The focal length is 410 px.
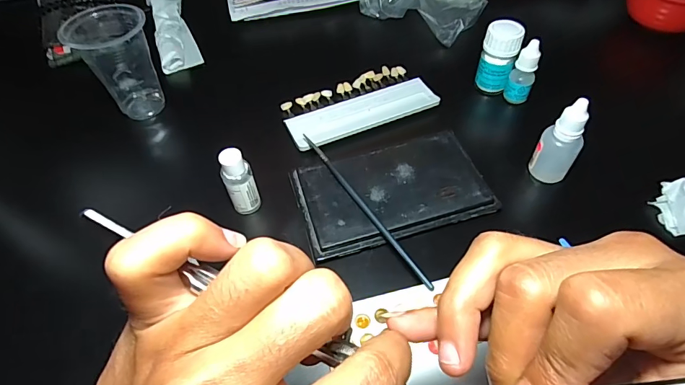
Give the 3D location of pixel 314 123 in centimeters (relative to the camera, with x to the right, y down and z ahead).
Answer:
(-2.7, -6.6, 39.1)

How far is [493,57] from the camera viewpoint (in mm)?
390

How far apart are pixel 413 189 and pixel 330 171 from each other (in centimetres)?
7.2

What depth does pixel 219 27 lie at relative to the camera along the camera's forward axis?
522 mm

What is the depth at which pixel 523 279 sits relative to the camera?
0.465ft

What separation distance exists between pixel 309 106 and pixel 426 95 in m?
0.119

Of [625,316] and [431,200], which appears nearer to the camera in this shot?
[625,316]

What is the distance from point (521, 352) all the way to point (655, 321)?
4.2 centimetres

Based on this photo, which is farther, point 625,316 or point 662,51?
point 662,51

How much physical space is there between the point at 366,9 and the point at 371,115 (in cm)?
19.0

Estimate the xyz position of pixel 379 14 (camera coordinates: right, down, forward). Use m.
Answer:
(0.045, -0.219, 0.502)

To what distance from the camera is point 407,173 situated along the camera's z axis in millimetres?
343

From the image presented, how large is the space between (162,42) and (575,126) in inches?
17.28

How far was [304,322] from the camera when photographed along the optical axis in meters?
0.125

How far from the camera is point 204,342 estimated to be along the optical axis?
126 millimetres

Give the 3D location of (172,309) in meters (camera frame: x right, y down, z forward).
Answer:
(-0.057, 0.039, 0.139)

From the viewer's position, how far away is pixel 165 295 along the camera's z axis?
0.135m

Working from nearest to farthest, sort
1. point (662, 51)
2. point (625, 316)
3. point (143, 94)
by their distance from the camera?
1. point (625, 316)
2. point (143, 94)
3. point (662, 51)

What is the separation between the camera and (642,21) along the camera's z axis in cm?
47.2

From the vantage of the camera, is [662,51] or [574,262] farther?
[662,51]

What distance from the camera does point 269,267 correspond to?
124 mm

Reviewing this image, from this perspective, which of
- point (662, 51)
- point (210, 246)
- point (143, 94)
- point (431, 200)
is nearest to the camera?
point (210, 246)

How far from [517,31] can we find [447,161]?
0.144m
